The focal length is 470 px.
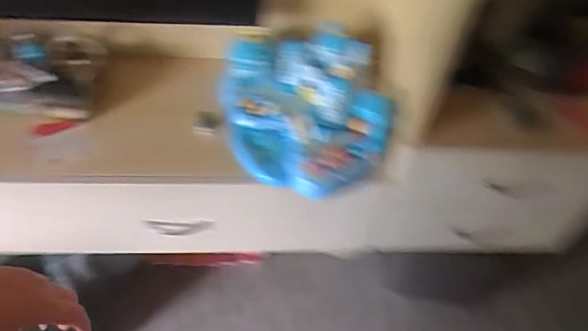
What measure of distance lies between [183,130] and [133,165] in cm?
11.8

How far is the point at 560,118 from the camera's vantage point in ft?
2.874

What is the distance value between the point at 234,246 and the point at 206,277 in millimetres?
384

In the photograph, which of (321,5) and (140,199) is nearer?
(140,199)

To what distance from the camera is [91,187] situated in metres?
0.869

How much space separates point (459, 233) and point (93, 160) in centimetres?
77.5

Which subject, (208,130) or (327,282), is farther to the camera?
(327,282)

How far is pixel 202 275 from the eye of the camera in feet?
4.465

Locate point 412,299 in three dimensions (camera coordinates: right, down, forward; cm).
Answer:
(34.8, 39.2, 137.6)

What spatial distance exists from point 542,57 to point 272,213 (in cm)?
60.2

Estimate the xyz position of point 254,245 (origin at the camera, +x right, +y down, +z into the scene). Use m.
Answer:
(-0.088, 0.176, 1.033)

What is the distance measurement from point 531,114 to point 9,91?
3.269 feet

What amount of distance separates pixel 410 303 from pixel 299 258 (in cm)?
34.8

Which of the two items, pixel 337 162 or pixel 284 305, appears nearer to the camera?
pixel 337 162

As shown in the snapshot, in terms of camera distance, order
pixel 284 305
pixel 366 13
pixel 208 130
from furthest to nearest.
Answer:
1. pixel 284 305
2. pixel 366 13
3. pixel 208 130

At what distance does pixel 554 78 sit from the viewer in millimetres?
907

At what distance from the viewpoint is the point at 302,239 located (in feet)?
3.312

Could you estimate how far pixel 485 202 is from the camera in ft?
3.057

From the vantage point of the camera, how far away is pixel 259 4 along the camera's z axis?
948 mm

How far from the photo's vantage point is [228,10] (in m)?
1.053

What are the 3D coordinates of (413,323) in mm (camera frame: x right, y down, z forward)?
(342, 452, 1342)

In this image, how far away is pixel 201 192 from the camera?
89.7 centimetres

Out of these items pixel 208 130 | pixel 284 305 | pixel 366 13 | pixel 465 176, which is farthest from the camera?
pixel 284 305
